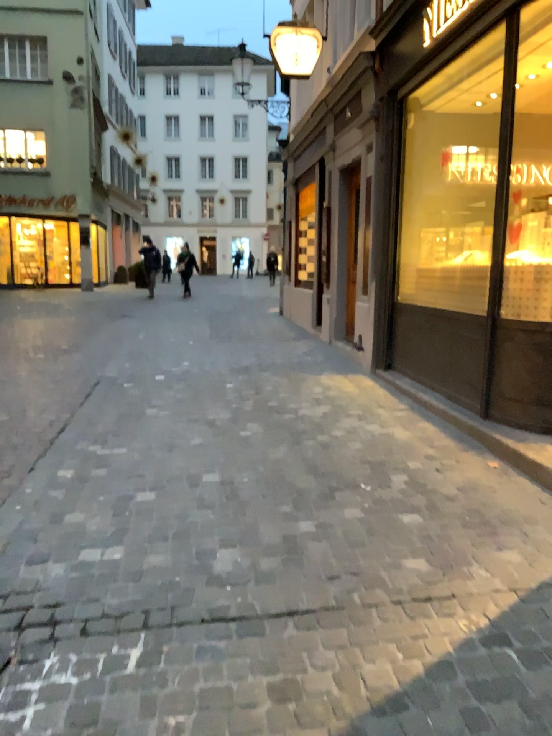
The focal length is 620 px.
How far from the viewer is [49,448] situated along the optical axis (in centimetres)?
408

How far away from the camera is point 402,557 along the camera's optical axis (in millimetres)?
2545

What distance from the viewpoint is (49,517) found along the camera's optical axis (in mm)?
3031

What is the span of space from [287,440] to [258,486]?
0.86m

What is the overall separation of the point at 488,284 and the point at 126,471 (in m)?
2.82

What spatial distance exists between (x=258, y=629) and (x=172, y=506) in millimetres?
1165

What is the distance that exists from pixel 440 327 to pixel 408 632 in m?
3.28

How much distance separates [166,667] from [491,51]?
4.46 meters

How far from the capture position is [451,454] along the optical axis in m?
3.87

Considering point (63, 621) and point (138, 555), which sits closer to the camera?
point (63, 621)

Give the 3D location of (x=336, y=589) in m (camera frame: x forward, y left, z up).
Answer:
(2.32, -0.23, -0.86)

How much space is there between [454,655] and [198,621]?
2.78ft

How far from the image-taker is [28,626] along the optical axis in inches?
83.5

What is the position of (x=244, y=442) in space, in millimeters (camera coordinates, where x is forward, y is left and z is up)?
(4148, 205, -558)

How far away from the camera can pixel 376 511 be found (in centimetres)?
301

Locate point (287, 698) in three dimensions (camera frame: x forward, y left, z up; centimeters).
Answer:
(173, -4, -95)

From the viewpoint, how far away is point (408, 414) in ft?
16.0

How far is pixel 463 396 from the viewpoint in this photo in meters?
4.59

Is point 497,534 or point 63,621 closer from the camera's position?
point 63,621

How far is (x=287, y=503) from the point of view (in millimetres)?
3143
